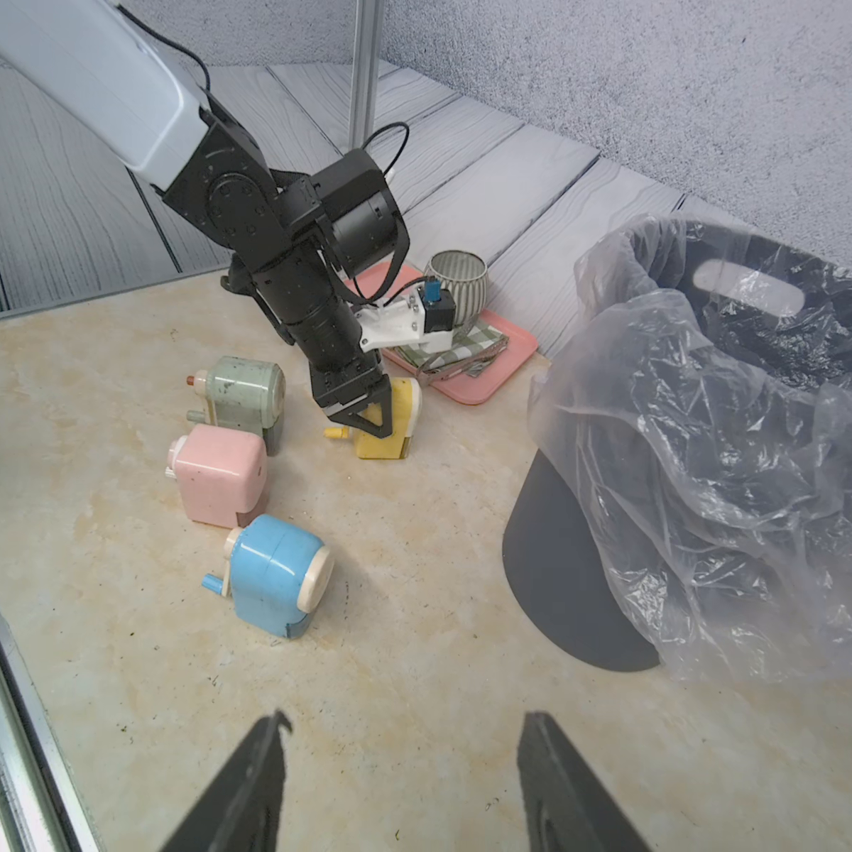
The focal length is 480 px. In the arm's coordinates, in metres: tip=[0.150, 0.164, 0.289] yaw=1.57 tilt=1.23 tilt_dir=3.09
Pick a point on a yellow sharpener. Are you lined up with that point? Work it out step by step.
Yellow sharpener: pixel (402, 414)
Where the gripper would land if lowered straight down: below the image
Error right in the image ≈ 0.026 m
Error up in the image ≈ 0.336 m
Image right, in the arm's axes = (cos(yaw), sin(yaw)) = (cos(1.57), sin(1.57)) = (0.001, 1.000)
Image up, in the arm's axes = (-sin(yaw), cos(yaw)) = (-1.000, 0.001)
Move = error right * image right + error up * image up = 0.026 * (0.001, 1.000) + 0.336 * (-1.000, 0.001) = (-0.336, 0.026) m
New position = tip + move = (0.150, 0.164) + (-0.336, 0.026) = (-0.186, 0.190) m
Length of the move = sqrt((-0.336)^2 + 0.026^2) = 0.337 m
Lined up (within 0.02 m)? 0.337 >= 0.02, so no
